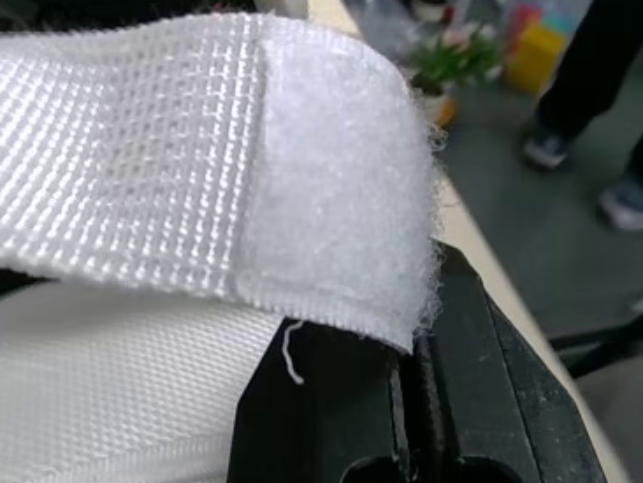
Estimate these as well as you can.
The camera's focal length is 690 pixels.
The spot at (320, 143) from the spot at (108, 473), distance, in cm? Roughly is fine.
5cm

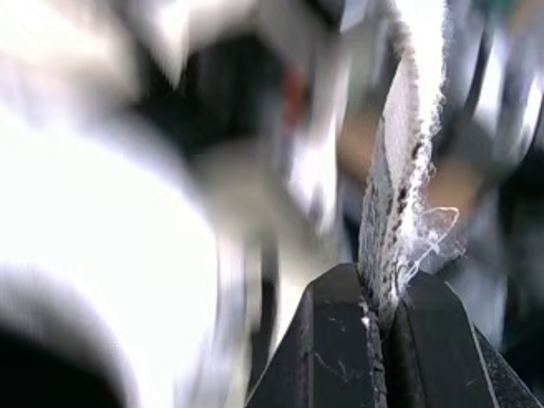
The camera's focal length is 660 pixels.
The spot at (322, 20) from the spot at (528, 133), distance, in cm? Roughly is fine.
14cm

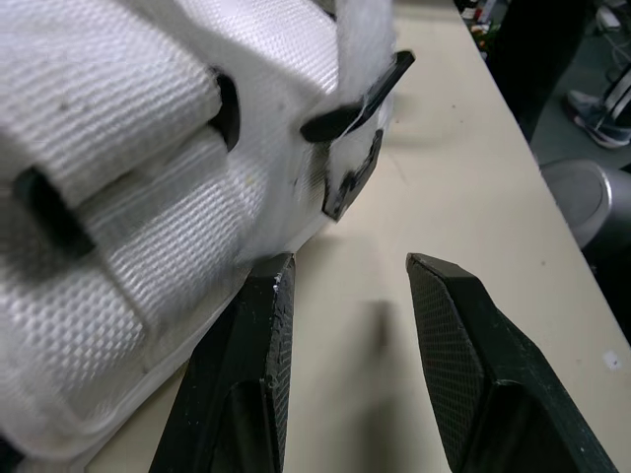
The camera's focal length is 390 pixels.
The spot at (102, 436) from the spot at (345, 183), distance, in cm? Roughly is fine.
7cm

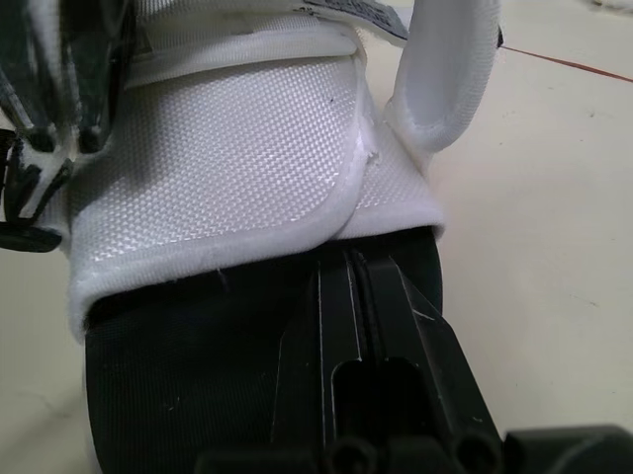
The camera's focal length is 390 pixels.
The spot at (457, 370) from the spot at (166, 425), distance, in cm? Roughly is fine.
6cm

